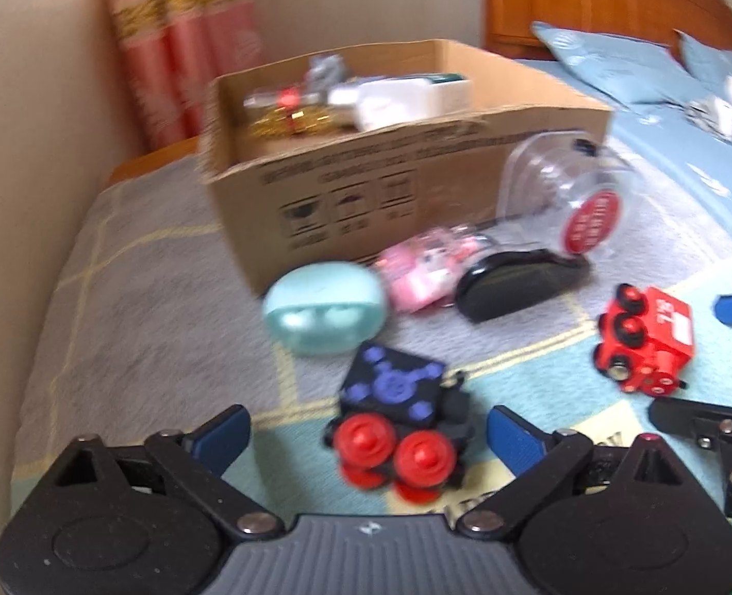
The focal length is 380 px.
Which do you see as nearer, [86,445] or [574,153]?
[86,445]

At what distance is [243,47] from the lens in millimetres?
699

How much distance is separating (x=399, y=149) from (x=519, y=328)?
0.105 metres

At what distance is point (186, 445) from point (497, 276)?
0.454ft

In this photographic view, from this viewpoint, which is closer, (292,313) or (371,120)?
(292,313)

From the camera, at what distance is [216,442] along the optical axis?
0.107 meters

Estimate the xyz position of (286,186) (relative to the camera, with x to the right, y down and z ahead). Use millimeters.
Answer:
(-35, -50, 165)

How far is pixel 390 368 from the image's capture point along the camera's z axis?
14.1cm

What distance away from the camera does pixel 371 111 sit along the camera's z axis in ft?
0.899

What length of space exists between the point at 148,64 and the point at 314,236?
17.11 inches

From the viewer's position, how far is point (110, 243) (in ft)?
0.844

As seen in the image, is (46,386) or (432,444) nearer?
(432,444)

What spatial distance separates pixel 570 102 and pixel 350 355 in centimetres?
23.8

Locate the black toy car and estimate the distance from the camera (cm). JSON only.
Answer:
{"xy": [399, 416], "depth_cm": 12.8}

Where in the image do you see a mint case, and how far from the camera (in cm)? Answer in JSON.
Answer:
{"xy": [322, 313], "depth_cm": 17.2}

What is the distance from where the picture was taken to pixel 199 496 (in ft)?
0.217

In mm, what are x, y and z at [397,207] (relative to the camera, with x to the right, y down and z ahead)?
(16, -47, 197)

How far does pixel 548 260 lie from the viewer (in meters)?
0.169

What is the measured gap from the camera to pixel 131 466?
0.081 meters
